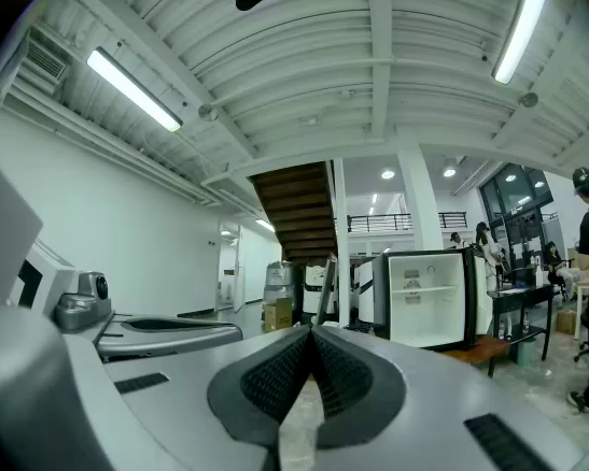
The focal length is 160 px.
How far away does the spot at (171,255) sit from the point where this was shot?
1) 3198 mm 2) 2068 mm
1
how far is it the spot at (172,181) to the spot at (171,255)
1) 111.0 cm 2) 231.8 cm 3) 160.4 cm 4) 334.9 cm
3
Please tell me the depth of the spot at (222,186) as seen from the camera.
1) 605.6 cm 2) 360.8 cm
2
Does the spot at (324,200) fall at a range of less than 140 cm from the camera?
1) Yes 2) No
2
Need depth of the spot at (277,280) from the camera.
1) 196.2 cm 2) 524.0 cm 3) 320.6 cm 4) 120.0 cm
3
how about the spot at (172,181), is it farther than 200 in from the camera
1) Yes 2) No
2
